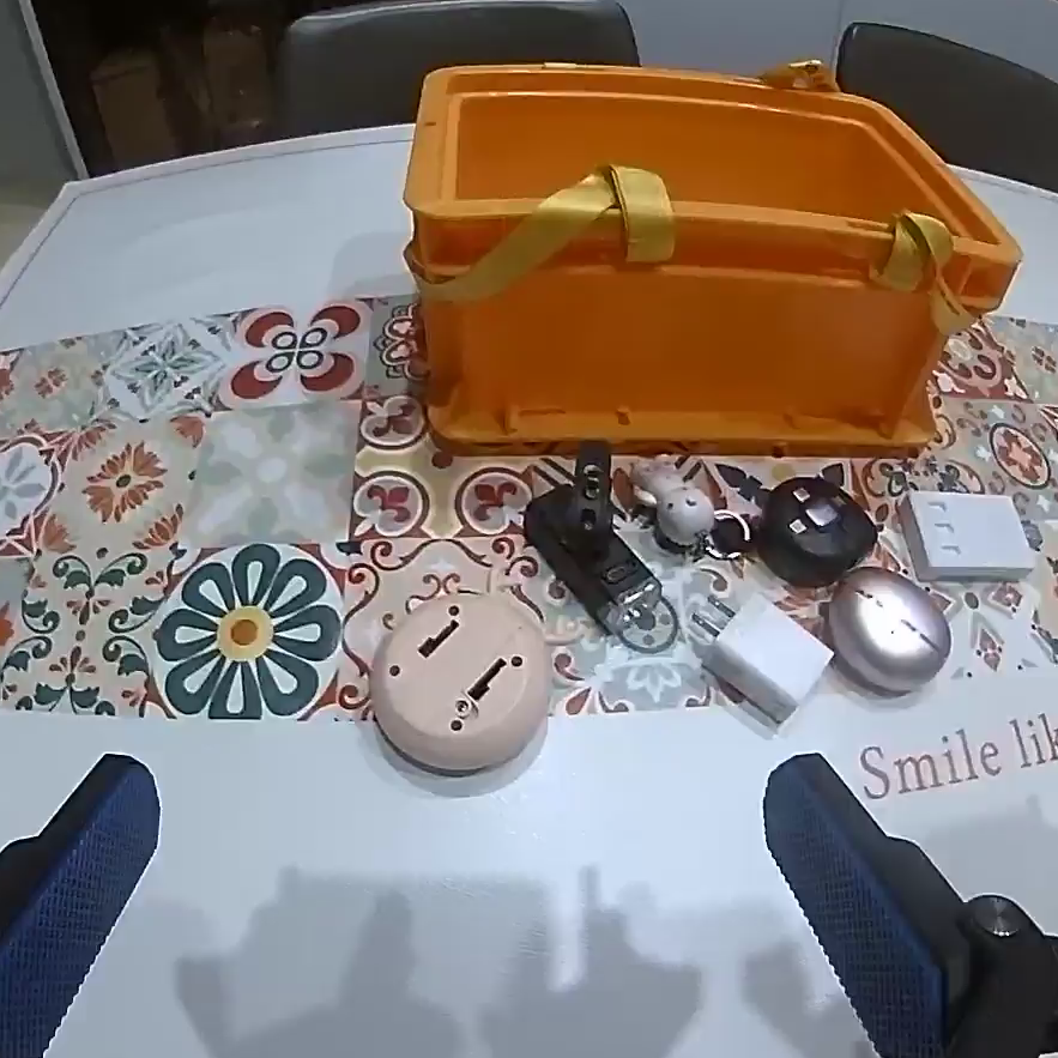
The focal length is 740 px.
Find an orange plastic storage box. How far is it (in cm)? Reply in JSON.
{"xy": [753, 286], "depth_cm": 28.6}
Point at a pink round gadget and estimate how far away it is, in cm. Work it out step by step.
Position in the image: (459, 681)
Endpoints: (460, 596), (460, 773)
Size in the image = 773 − 596 = 177 px
Physical size ≈ 7.0 cm
Distance = focal length × physical size ÷ size in the image = 740 × 7.0 ÷ 177 = 29.3 cm
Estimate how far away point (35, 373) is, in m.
0.459
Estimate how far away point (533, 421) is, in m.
0.373
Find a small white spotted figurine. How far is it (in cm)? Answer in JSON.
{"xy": [685, 513], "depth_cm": 32.4}
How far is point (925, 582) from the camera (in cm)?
32.5
